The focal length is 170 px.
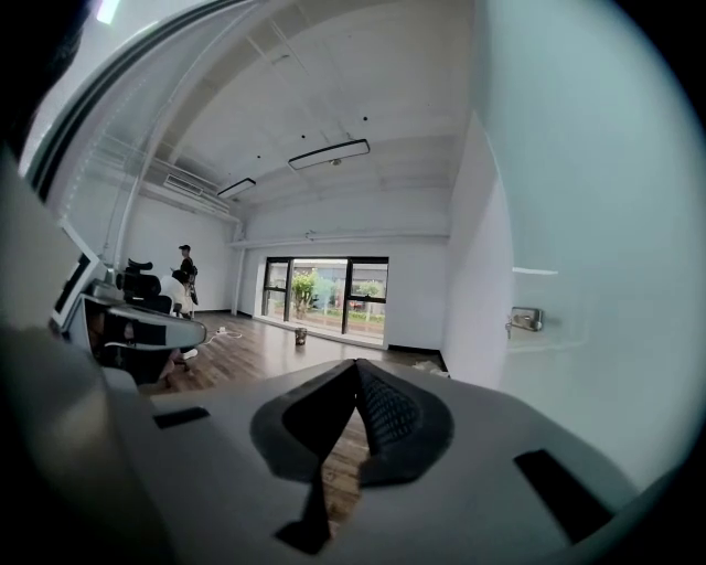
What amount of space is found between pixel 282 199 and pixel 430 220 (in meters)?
3.554

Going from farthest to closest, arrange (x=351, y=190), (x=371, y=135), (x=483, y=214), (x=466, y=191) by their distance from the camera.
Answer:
(x=351, y=190), (x=371, y=135), (x=466, y=191), (x=483, y=214)

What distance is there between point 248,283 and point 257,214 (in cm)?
207.4

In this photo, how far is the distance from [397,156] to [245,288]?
16.618 feet

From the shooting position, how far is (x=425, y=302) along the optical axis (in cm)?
278.7

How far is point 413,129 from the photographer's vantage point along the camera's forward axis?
1752 mm

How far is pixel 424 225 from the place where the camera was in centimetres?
269.0

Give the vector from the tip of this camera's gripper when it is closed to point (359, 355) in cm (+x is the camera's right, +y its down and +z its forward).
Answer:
(10.1, 120.2, 250.3)

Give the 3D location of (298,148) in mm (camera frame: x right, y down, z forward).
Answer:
(-945, -2268, 2343)

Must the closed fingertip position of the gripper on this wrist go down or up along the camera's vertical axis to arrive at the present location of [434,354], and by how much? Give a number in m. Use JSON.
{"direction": "down", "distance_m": 1.281}

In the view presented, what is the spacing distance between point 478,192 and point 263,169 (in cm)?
374.6

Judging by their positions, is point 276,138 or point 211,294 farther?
point 211,294

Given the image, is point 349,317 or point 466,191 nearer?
point 466,191

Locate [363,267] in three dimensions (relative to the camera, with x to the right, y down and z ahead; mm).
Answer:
(214, -267, 3507)

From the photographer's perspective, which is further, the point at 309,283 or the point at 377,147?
the point at 309,283

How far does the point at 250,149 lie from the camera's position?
7.514ft

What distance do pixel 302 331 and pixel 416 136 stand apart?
3666 millimetres

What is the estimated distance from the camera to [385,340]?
3037 millimetres

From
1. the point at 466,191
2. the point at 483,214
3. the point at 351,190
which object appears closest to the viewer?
the point at 483,214

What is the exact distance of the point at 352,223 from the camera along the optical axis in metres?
3.215

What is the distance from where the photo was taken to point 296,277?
4.221 m

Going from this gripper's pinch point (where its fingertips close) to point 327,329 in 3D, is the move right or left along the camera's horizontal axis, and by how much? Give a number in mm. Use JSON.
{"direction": "left", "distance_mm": 613}

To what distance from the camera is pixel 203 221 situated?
3.605 m

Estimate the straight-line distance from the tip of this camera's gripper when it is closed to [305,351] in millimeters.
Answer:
2816

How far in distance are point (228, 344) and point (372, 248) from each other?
10.212 feet

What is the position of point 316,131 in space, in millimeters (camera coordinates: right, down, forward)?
(-570, -2267, 2009)

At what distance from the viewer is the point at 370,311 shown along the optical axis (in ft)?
11.224
